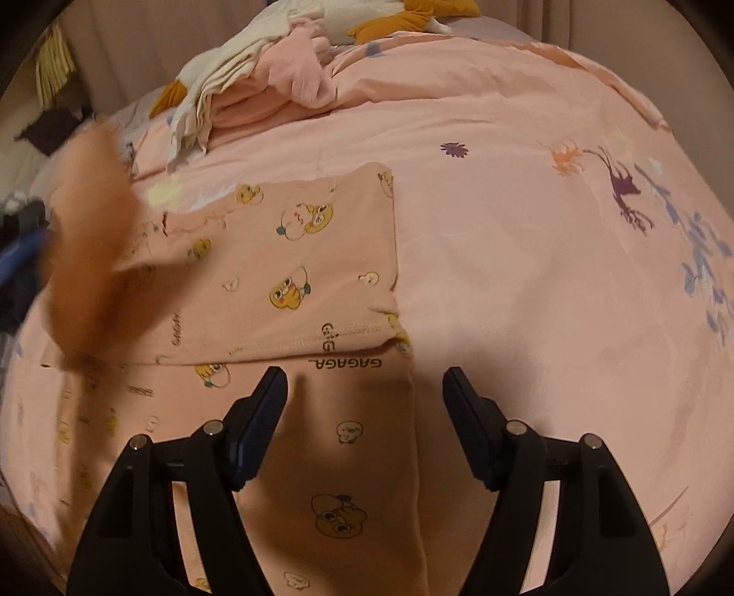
Note to self: check how much farther the spot at column 499, row 203 is from the camera than the spot at column 446, row 523. Measure in centimeters. No need to be exact.
Answer: 9 cm.
distance camera the spot at column 314, row 408
Measure in centimeters. No need to be exact.
Answer: 13 cm.
Okay, the spot at column 196, row 409 versus the spot at column 591, row 170: which one's closer to the camera?
Answer: The spot at column 196, row 409.
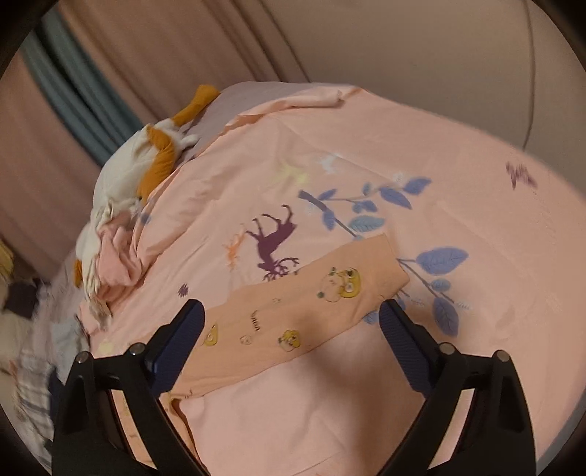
Note to self: check how much farther the spot at column 409, row 188 is from the camera than the spot at column 425, row 272. Measure in centimeters. No need to be exact.
Answer: 6 cm.
distance camera the spot at column 262, row 250
Measure in centimeters. No need to be exact.
Answer: 31 cm.
Okay, the spot at column 418, row 198 versus the spot at column 344, row 403: which one's closer to the camera?
Answer: The spot at column 344, row 403.
